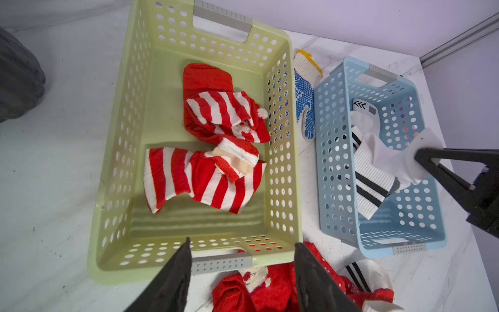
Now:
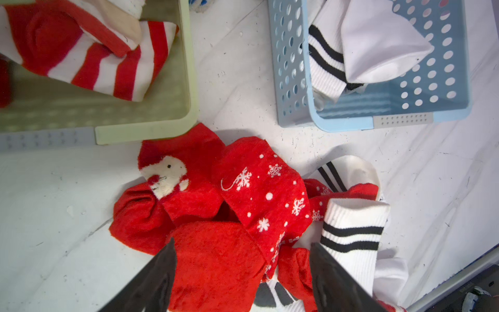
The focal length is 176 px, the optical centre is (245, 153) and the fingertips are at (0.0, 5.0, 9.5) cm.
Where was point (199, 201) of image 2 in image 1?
[276, 296]
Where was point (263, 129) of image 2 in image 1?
[310, 232]
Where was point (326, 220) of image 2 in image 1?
out of view
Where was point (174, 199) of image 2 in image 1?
[259, 293]
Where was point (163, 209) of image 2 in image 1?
[250, 300]
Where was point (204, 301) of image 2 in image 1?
out of view
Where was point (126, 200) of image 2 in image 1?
[224, 289]
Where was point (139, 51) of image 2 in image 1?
[243, 179]
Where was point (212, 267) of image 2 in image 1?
out of view
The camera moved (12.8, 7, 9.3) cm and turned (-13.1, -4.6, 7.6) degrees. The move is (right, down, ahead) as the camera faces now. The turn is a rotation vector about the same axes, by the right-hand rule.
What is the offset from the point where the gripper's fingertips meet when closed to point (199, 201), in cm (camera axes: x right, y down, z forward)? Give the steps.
In image 1: (276, 296)
Lens distortion: small
Without the rotation = (276, 296) rotated by (13.1, 4.6, -7.6) degrees = (300, 236)
Parallax in x = 300 − 199 = 101 px
Pixels from centre = 300 − 245 = 55 px
Depth = (focal length × move right − pixels from centre × move ahead) / parallax = (176 × 12.8 − 55 × 9.3) / 101 = (2252.8 − 511.5) / 101 = 1741.3 / 101 = 17.2 cm
Right of the camera ≈ -4.5 cm
Down from the camera ≈ 4.4 cm
Offset = (right, down, depth) − fingertips = (-4.5, 4.4, 17.2) − (0.0, 5.0, 9.5) = (-4.5, -0.6, 7.7) cm
Is that point where the fingertips would close? no
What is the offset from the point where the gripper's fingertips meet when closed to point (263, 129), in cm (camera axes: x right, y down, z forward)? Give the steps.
In image 1: (310, 232)
Lens distortion: small
Without the rotation = (310, 232) rotated by (13.1, 4.6, -7.6) degrees = (329, 180)
Parallax in x = 329 − 263 = 66 px
Pixels from centre = 329 − 245 = 84 px
Depth = (focal length × move right − pixels from centre × move ahead) / parallax = (176 × 12.8 − 84 × 9.3) / 66 = (2252.8 − 781.2) / 66 = 1471.6 / 66 = 22.3 cm
Right of the camera = (x − centre x) × depth / focal length = (263 − 245) × 22.3 / 176 = 2.3 cm
Down from the camera = (y − centre y) × depth / focal length = (129 − 153) × 22.3 / 176 = -3.0 cm
Offset = (right, down, depth) − fingertips = (2.3, -3.0, 22.3) − (0.0, 5.0, 9.5) = (2.3, -8.0, 12.8) cm
Is that point where the fingertips would close? no
